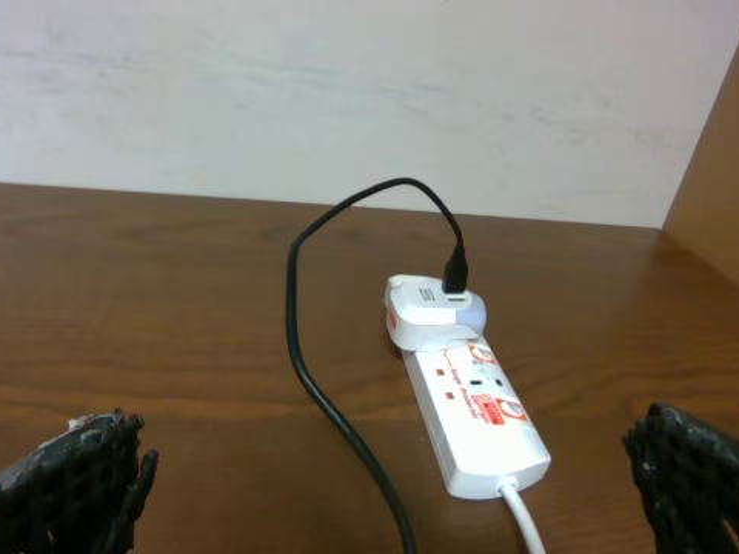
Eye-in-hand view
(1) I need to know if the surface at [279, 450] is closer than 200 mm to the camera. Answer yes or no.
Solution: no
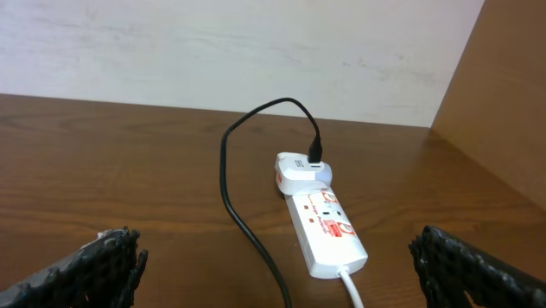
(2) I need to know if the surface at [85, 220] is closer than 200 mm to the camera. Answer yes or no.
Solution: no
